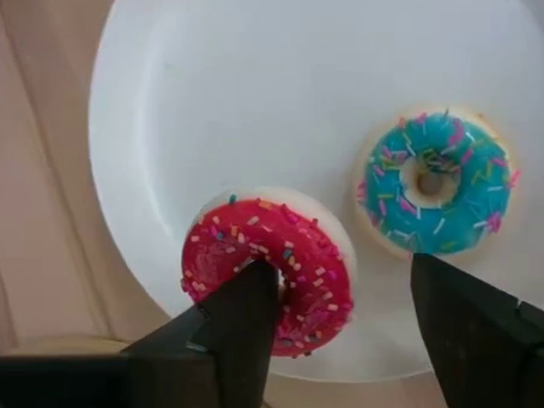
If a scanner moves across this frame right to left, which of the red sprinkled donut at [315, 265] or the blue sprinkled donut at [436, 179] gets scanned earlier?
the blue sprinkled donut
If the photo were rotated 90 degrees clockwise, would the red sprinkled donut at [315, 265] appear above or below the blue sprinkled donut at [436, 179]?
above
